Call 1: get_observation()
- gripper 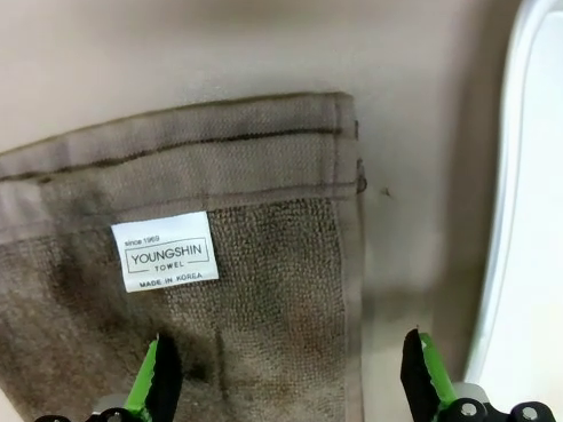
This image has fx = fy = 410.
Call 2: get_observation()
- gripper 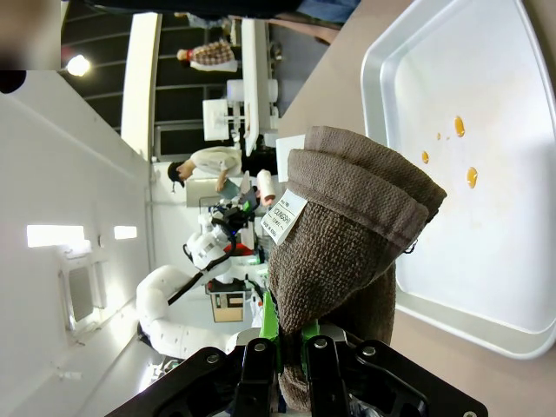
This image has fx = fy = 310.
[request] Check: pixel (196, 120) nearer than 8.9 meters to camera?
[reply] yes
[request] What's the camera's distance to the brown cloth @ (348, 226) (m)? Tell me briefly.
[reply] I'd say 0.110 meters.
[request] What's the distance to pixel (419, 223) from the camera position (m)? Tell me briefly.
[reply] It's about 0.107 meters away.
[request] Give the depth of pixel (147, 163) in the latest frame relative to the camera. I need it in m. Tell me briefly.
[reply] Somewhere near 5.606 meters.
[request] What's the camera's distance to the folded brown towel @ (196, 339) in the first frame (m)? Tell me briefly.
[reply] It's 0.137 meters away.
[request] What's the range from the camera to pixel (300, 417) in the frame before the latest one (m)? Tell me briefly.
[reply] The camera is 0.152 meters from pixel (300, 417) in the frame before the latest one.
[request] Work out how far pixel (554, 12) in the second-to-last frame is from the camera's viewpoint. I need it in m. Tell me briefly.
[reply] Maybe 0.114 meters.
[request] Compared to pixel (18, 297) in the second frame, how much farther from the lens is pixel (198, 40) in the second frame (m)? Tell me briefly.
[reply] Depth difference is 4.107 meters.
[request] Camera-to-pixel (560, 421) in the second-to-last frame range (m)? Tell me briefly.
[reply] Somewhere near 0.195 meters.
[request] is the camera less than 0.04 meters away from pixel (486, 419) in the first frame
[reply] no
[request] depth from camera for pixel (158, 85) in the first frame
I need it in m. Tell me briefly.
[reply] I'd estimate 0.120 meters.
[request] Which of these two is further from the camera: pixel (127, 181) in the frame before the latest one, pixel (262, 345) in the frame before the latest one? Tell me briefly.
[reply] Pixel (262, 345) in the frame before the latest one is more distant.
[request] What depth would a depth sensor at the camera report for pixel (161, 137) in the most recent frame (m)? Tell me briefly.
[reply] Roughly 5.694 meters from the viewpoint.
